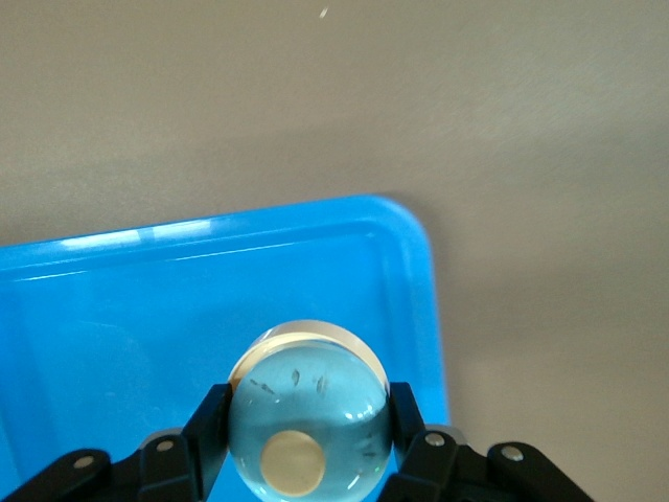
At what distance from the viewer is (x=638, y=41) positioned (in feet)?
0.726

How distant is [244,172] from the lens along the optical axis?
24.8 centimetres

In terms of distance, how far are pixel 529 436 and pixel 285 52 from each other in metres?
0.287

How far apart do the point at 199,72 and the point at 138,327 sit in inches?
6.59

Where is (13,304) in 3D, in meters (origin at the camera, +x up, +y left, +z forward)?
(-0.035, 0.217, 0.269)

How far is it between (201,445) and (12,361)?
238 mm

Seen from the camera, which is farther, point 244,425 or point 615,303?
point 615,303

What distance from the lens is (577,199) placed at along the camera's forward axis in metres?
0.237

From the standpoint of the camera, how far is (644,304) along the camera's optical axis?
0.805ft

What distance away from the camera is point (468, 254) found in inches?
9.74

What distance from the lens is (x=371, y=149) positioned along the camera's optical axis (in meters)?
0.240

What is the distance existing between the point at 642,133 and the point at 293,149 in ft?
0.661

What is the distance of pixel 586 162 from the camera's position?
0.234 metres

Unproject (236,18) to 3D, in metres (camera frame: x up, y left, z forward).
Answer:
(0.136, 0.058, 0.233)

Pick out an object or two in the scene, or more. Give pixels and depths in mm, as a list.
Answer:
- light-blue domed bell (309, 409): 125 mm

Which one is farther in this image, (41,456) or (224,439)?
(41,456)

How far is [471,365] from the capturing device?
0.259m

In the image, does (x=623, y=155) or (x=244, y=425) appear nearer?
(x=244, y=425)
